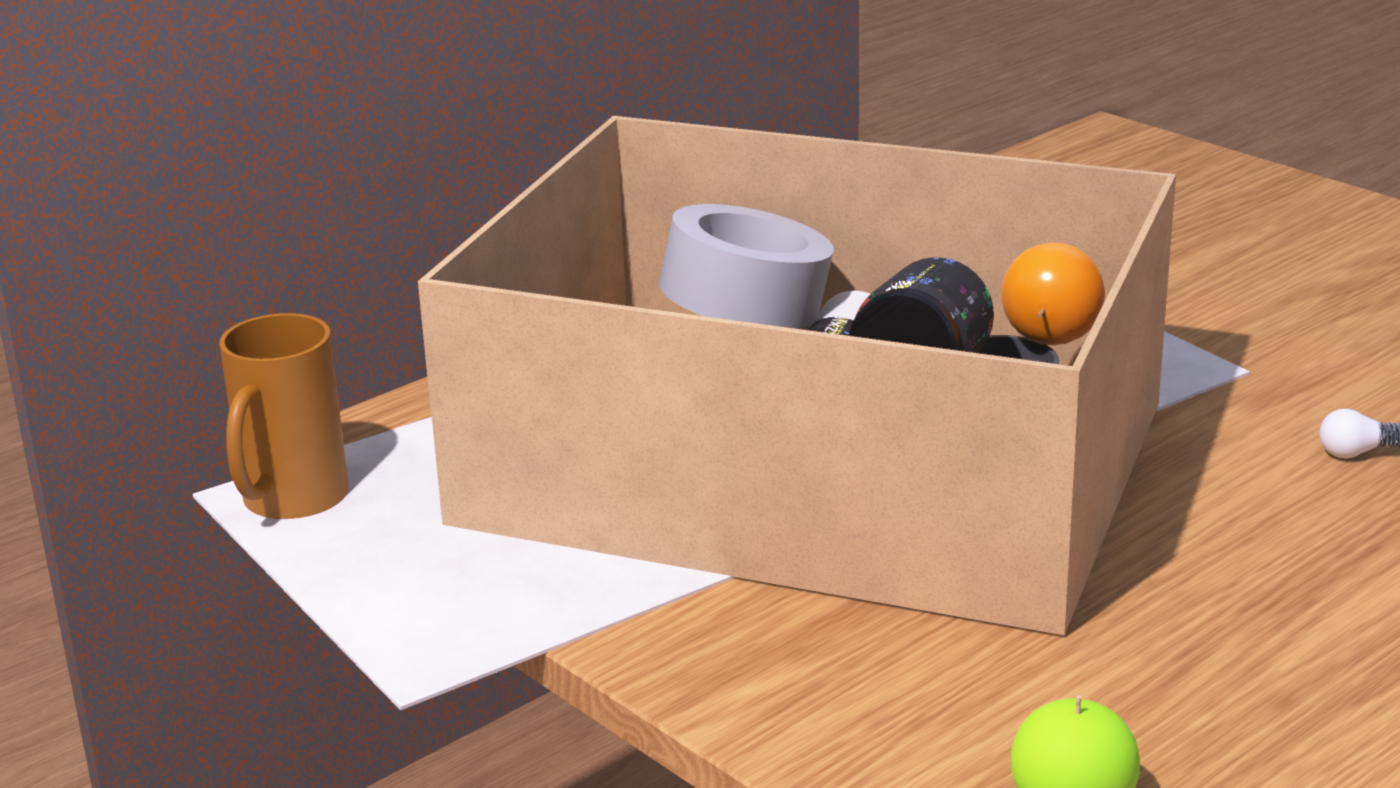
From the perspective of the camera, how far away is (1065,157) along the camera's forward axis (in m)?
1.905

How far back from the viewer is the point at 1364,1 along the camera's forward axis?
4.259m

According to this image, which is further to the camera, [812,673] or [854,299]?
[854,299]

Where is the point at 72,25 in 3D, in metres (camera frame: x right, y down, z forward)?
(-0.479, -0.281, 1.636)

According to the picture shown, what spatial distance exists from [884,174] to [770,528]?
0.316 metres

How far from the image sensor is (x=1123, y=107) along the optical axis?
3760mm

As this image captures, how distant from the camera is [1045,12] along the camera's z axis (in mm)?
4259

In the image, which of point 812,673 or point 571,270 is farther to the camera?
point 571,270

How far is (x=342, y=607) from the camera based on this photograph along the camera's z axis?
1281 millimetres

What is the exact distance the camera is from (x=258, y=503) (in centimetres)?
137.7

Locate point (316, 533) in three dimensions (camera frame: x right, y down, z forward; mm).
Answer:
(-243, 88, 1359)

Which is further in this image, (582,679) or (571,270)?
(571,270)

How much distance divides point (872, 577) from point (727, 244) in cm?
26.8

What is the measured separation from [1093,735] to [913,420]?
0.739 feet

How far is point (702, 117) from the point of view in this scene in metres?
2.120

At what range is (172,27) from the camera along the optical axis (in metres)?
1.694

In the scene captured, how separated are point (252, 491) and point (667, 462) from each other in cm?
26.8
